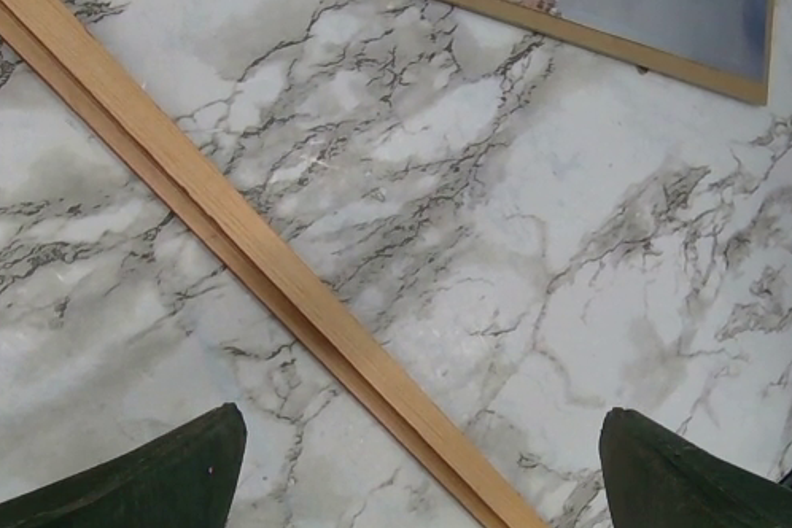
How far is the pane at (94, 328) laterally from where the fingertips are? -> Roughly 0.127 m left for the pane at (94, 328).
